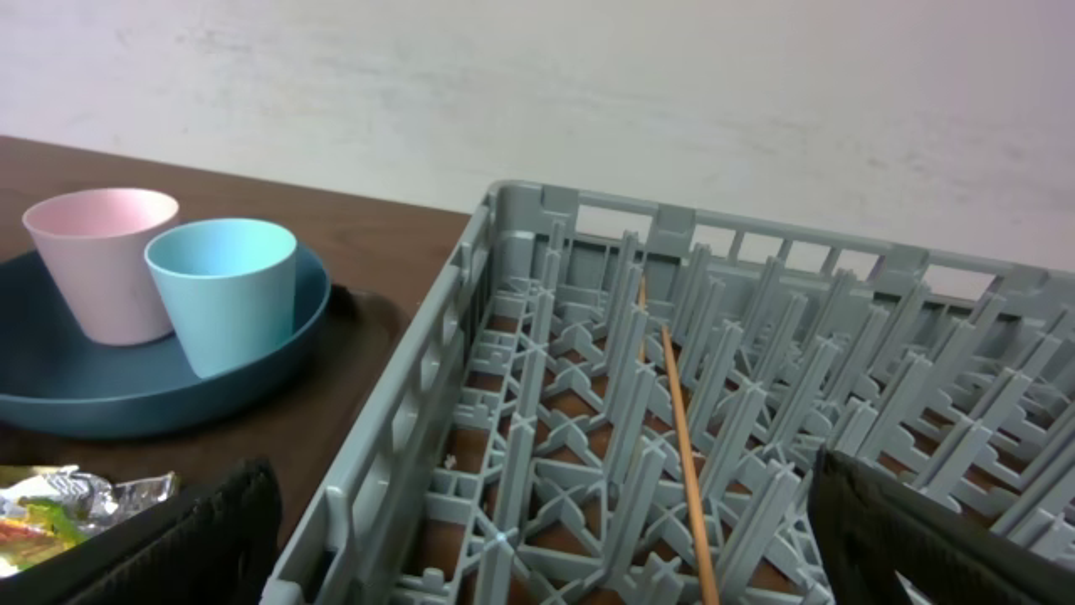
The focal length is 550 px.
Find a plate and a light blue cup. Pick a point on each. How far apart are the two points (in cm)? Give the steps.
Plate: pixel (64, 402), depth ≈ 24.4 cm
Light blue cup: pixel (222, 261), depth ≈ 33.6 cm
Gap in the image plane ≈ 7.3 cm
Depth gap = 33.6 − 24.4 = 9.2 cm
Straight-line distance = √(gap in the image plane² + depth gap²) = √(7.3² + 9.2²) = 11.7 cm
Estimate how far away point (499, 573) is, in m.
0.173
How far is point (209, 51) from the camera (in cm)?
56.8
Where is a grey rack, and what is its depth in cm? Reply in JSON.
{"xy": [912, 377], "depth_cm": 31.2}
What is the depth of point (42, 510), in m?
0.236
